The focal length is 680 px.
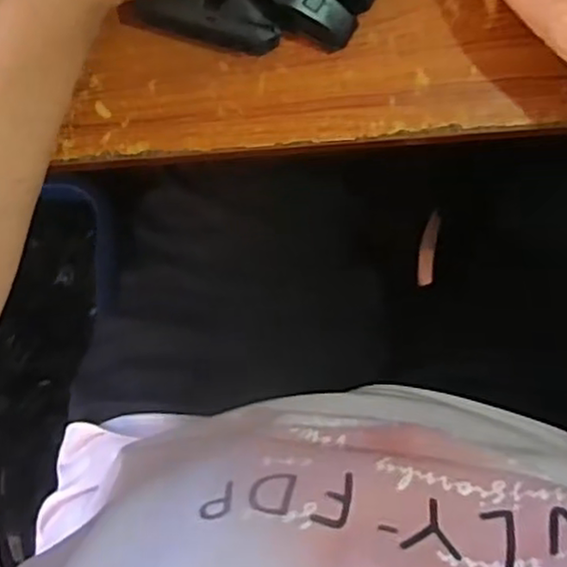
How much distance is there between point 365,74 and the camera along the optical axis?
0.339 metres

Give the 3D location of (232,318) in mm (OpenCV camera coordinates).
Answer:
(-33, 19, 417)

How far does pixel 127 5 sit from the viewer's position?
32.3 cm

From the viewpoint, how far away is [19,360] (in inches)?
29.60

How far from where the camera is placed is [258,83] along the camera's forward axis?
1.098 feet

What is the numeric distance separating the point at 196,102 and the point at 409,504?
19.8 cm

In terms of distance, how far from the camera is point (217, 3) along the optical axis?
315 millimetres

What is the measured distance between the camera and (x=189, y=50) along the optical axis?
33.0cm

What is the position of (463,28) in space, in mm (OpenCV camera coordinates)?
(86, -127, 342)

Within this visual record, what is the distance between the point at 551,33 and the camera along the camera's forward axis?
311 mm

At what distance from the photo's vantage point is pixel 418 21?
1.117ft

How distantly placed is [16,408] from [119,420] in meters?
0.396

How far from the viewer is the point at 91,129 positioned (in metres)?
0.327

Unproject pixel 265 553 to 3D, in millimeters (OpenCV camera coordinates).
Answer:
(-10, 93, 263)
